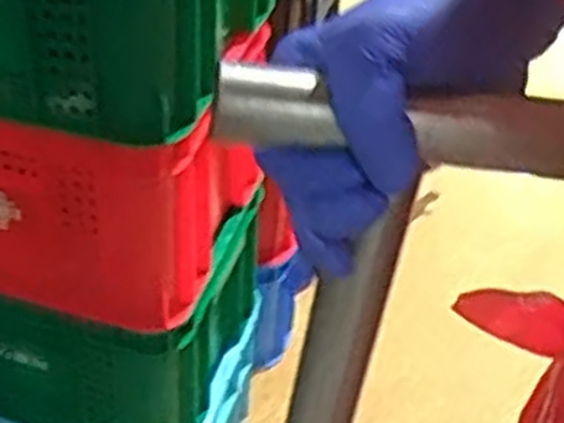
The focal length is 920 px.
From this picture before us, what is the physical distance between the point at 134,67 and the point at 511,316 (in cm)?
48.3

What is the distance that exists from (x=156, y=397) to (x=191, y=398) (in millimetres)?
53

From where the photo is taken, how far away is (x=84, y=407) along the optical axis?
3.926 ft

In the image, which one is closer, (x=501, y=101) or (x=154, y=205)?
(x=501, y=101)

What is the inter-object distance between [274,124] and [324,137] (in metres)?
0.021

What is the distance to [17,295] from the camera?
1.083 metres

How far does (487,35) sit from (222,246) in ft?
2.562

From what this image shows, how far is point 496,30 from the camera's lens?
1.273ft

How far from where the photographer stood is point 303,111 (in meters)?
0.369

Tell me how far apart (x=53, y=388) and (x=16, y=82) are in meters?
0.479

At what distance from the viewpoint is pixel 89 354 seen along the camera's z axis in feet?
3.637

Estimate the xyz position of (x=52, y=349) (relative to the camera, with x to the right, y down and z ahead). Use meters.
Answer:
(-0.287, 0.172, 1.143)

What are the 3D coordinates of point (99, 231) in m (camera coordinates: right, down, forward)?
(-0.190, 0.021, 0.951)

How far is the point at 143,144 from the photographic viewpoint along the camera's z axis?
865mm

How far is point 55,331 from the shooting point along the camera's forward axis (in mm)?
1105

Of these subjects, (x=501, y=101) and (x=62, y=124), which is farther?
(x=62, y=124)

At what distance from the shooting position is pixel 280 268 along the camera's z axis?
1531 mm

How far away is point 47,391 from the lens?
1.201 meters

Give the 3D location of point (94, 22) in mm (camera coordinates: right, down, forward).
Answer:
(-163, -164, 787)

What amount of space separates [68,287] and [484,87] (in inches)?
29.11

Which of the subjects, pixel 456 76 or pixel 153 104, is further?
pixel 153 104
